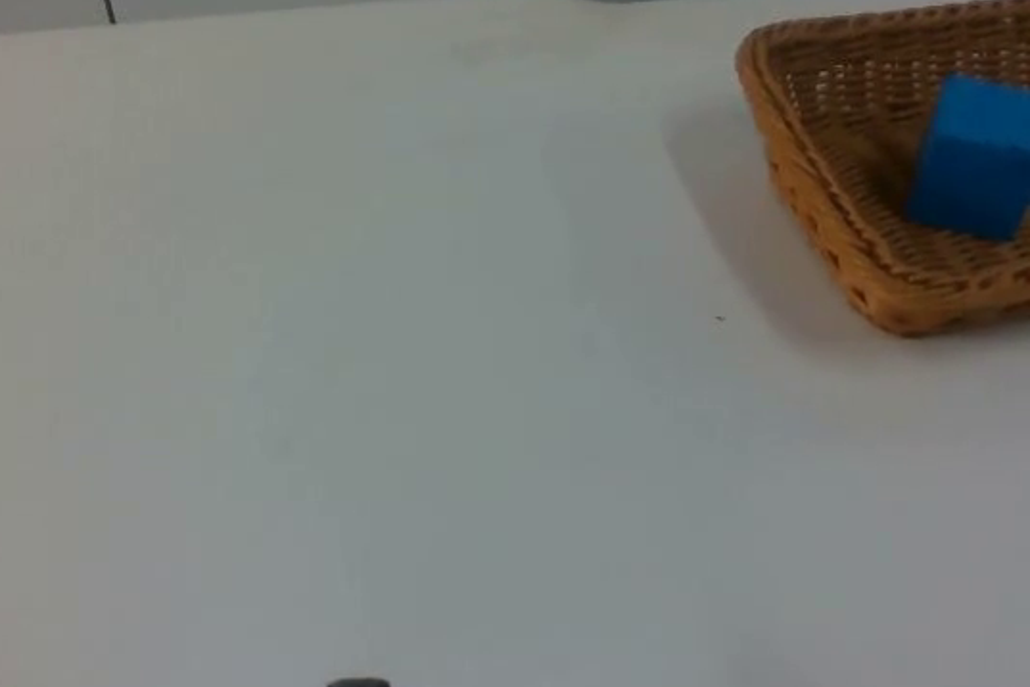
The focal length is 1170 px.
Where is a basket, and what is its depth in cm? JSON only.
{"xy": [841, 91], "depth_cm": 61.3}
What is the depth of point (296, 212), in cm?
61.7
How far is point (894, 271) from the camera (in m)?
0.492
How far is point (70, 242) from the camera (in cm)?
60.4
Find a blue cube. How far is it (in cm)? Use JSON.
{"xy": [973, 183], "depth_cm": 54.5}
